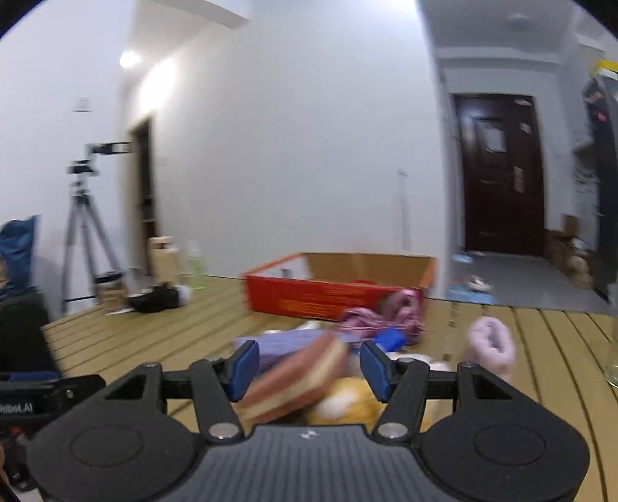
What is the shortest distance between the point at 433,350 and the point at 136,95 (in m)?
4.256

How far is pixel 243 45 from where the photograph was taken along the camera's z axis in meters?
1.756

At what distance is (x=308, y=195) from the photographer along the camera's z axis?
1.832 metres

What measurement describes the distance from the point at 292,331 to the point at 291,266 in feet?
1.087

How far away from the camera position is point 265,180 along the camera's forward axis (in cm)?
198.1

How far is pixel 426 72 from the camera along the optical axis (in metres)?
1.223

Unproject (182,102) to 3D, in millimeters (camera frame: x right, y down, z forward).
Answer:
(-1278, -1758, 2274)

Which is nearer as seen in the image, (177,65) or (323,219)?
(323,219)

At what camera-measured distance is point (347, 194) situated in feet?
5.545

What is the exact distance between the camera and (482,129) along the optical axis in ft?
9.257

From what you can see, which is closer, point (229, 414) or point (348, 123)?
point (229, 414)

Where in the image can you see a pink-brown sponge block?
(297,380)

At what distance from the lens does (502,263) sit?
111.07 inches

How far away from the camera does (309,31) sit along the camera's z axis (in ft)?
4.799

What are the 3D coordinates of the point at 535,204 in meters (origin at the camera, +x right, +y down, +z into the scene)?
(2.845, -0.929, 2.723)

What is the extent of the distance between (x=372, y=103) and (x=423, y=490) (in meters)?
1.802

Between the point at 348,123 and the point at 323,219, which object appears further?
the point at 323,219

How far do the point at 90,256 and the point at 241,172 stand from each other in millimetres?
1444
